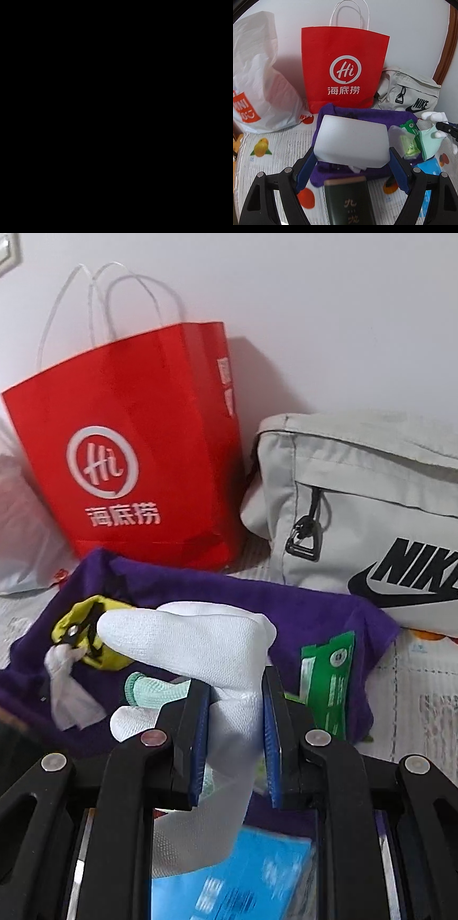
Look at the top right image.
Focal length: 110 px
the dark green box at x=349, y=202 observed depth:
0.129 m.
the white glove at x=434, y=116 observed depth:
0.154 m.
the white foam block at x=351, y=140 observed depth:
0.109 m.
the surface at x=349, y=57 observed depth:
0.245 m.
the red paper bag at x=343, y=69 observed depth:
0.266 m.
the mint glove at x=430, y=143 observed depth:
0.164 m.
